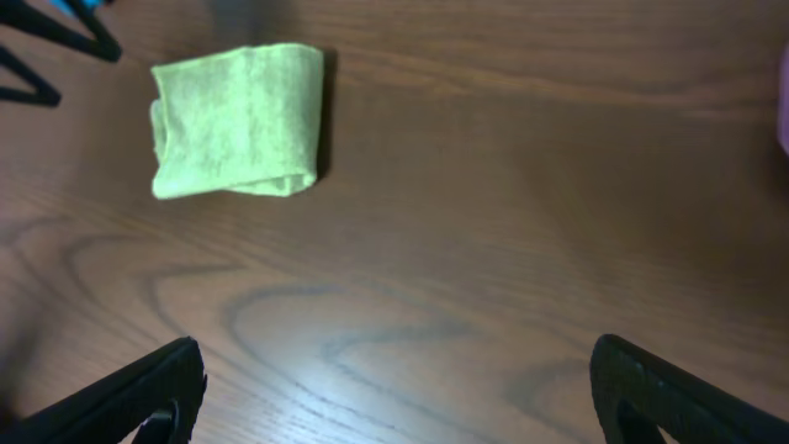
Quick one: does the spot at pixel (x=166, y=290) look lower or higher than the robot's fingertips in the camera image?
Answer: Higher
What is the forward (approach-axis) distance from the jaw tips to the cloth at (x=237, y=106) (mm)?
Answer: Approximately 267 millimetres
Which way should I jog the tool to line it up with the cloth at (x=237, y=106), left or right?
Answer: Left
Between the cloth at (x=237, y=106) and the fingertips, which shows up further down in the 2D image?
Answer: The fingertips
